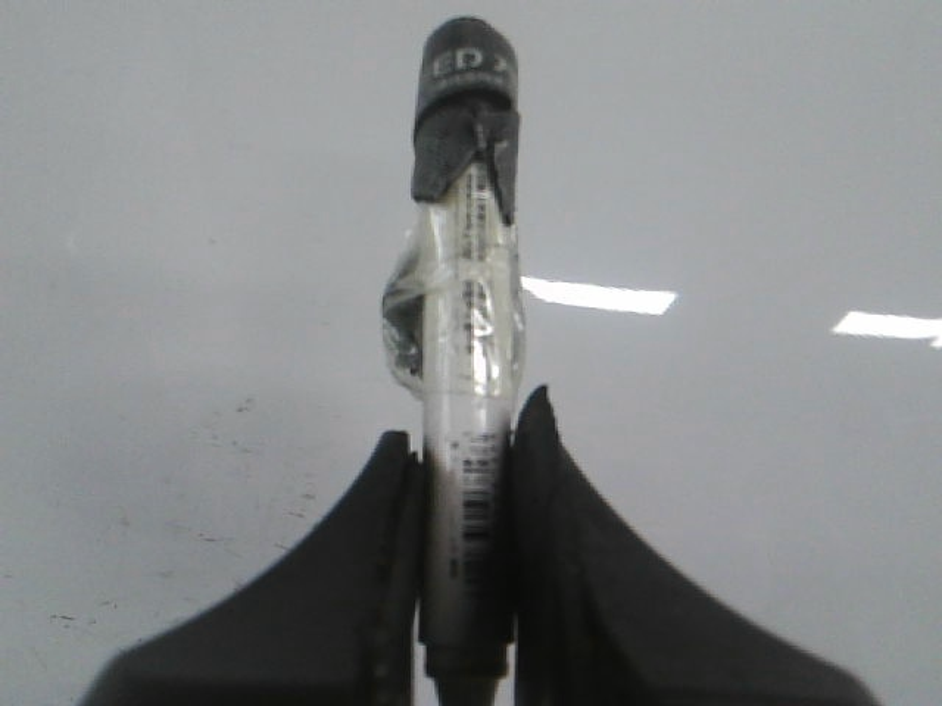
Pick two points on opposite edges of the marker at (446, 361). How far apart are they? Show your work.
Actual size ≈ 2.4 cm
Opposite edges: (389, 361), (523, 361)
Apparent size = 523 - 389 = 134 px
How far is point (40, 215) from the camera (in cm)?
26.4
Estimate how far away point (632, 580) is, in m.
0.077
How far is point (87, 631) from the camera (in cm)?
26.4
